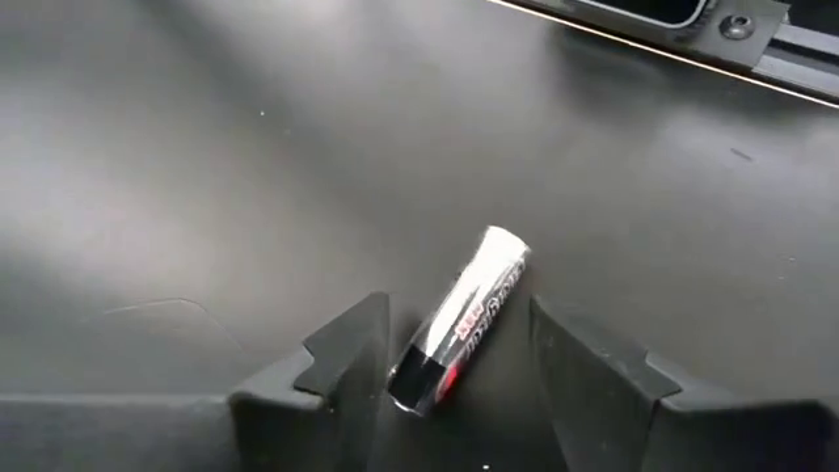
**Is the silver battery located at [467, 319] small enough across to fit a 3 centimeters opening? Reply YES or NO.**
YES

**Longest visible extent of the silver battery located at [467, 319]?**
Best guess, 5.1 centimeters.

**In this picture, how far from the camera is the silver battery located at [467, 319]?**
Approximately 10.2 centimeters.

